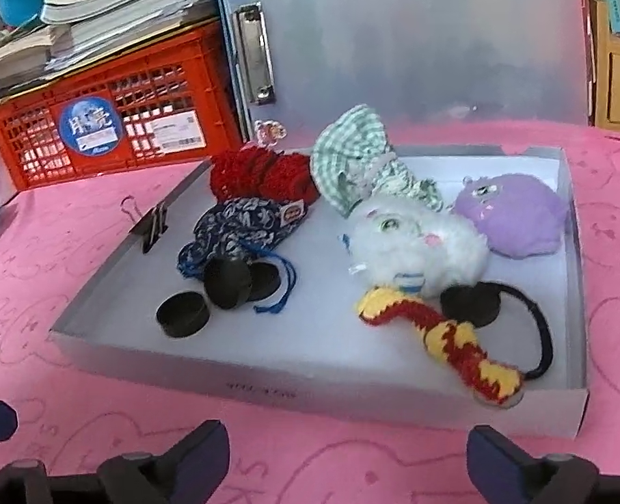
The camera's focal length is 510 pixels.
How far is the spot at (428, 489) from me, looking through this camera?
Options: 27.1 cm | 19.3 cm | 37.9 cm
19.3 cm
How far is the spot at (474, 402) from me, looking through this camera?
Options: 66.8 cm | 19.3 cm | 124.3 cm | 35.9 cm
19.3 cm
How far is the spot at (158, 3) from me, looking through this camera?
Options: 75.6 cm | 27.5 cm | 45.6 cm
45.6 cm
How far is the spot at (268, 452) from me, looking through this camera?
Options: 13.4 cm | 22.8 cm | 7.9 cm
22.8 cm
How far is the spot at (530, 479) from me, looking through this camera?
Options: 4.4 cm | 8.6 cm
8.6 cm
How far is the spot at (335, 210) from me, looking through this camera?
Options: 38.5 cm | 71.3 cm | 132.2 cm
38.5 cm
